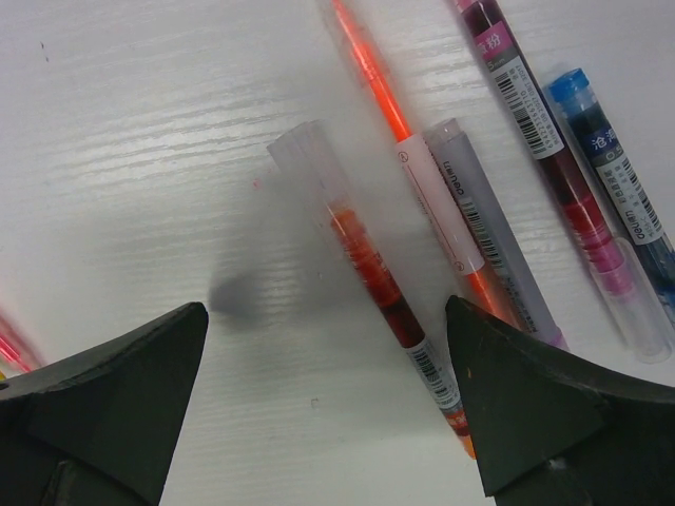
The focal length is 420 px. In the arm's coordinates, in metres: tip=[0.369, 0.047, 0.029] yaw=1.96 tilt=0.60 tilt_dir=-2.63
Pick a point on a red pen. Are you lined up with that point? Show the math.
Red pen: pixel (369, 269)
Going straight down, the gripper lands at: (325, 308)
Error right in the image ≈ 0.017 m
Error up in the image ≈ 0.017 m
Image right, in the arm's axes = (cos(yaw), sin(yaw)) = (cos(1.96), sin(1.96)) = (-0.379, 0.925)
Image up, in the arm's axes = (-sin(yaw), cos(yaw)) = (-0.925, -0.379)
Move = error right · image right + error up · image up = 0.017 · (-0.379, 0.925) + 0.017 · (-0.925, -0.379) = (-0.022, 0.009) m
Goal = tip + move = (0.369, 0.047) + (-0.022, 0.009) = (0.347, 0.056) m
Length of the move = √((-0.022)² + 0.009²) = 0.024 m
Lined up (within 0.02 m)? 0.024 ≥ 0.02, so no
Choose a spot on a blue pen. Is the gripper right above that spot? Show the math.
Blue pen: pixel (622, 190)
Going straight down, the gripper lands at: (325, 308)
Error right in the image ≈ 0.091 m
Error up in the image ≈ 0.043 m
Image right, in the arm's axes = (cos(yaw), sin(yaw)) = (cos(1.96), sin(1.96)) = (-0.379, 0.925)
Image up, in the arm's axes = (-sin(yaw), cos(yaw)) = (-0.925, -0.379)
Move = error right · image right + error up · image up = 0.091 · (-0.379, 0.925) + 0.043 · (-0.925, -0.379) = (-0.074, 0.068) m
Goal = tip + move = (0.369, 0.047) + (-0.074, 0.068) = (0.295, 0.115) m
Length of the move = √((-0.074)² + 0.068²) = 0.100 m
Lined up (within 0.02 m)? 0.100 ≥ 0.02, so no
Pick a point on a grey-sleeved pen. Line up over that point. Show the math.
Grey-sleeved pen: pixel (496, 248)
Going straight down, the gripper lands at: (325, 308)
Error right in the image ≈ 0.057 m
Error up in the image ≈ 0.023 m
Image right, in the arm's axes = (cos(yaw), sin(yaw)) = (cos(1.96), sin(1.96)) = (-0.379, 0.925)
Image up, in the arm's axes = (-sin(yaw), cos(yaw)) = (-0.925, -0.379)
Move = error right · image right + error up · image up = 0.057 · (-0.379, 0.925) + 0.023 · (-0.925, -0.379) = (-0.043, 0.044) m
Goal = tip + move = (0.369, 0.047) + (-0.043, 0.044) = (0.326, 0.091) m
Length of the move = √((-0.043)² + 0.044²) = 0.062 m
Lined up already (within 0.02 m)? 0.062 ≥ 0.02, so no
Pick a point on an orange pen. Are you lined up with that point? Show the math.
Orange pen: pixel (406, 127)
Going straight down, the gripper lands at: (325, 308)
Error right in the image ≈ 0.027 m
Error up in the image ≈ 0.061 m
Image right, in the arm's axes = (cos(yaw), sin(yaw)) = (cos(1.96), sin(1.96)) = (-0.379, 0.925)
Image up, in the arm's axes = (-sin(yaw), cos(yaw)) = (-0.925, -0.379)
Move = error right · image right + error up · image up = 0.027 · (-0.379, 0.925) + 0.061 · (-0.925, -0.379) = (-0.067, 0.002) m
Goal = tip + move = (0.369, 0.047) + (-0.067, 0.002) = (0.302, 0.049) m
Length of the move = √((-0.067)² + 0.002²) = 0.067 m
Lined up (within 0.02 m)? 0.067 ≥ 0.02, so no
